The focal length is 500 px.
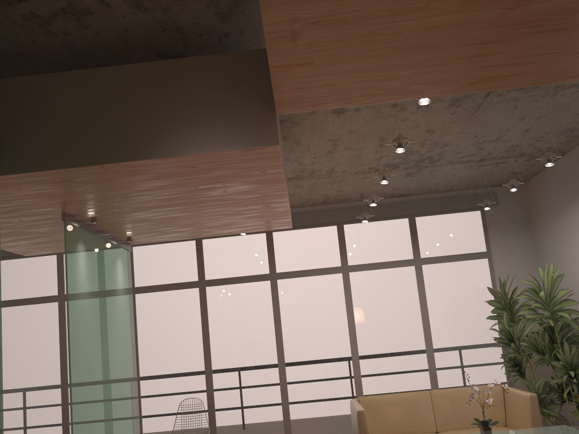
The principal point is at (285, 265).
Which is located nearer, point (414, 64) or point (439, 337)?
point (414, 64)

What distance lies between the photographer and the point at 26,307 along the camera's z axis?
23.5 ft

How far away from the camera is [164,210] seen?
12.4 ft

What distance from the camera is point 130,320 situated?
15.3ft

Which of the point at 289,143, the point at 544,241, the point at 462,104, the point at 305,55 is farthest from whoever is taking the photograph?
the point at 544,241

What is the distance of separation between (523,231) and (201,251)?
4559 millimetres

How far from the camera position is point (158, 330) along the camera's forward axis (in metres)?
7.04

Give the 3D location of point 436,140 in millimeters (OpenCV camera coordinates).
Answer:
(1527, -1265, 5046)

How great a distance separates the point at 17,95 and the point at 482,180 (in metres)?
5.67

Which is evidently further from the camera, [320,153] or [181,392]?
[181,392]

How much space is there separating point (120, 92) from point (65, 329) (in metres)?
5.18

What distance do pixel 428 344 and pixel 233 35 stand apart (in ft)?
16.7

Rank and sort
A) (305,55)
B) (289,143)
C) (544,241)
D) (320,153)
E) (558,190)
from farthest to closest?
(544,241) > (558,190) > (320,153) > (289,143) > (305,55)

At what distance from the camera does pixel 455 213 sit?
23.2 ft

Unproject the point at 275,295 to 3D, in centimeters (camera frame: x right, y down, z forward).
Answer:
(-15, 43, 702)

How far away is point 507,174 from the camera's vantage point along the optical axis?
21.4 ft

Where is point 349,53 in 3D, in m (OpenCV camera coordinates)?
(0.28, -0.94, 2.21)

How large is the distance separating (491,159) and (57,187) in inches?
188

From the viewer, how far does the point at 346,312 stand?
6.95m

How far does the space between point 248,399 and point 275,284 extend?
1.63 metres

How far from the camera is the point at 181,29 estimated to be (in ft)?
9.46

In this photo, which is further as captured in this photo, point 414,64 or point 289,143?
point 289,143

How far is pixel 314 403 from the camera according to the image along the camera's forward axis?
6801 mm
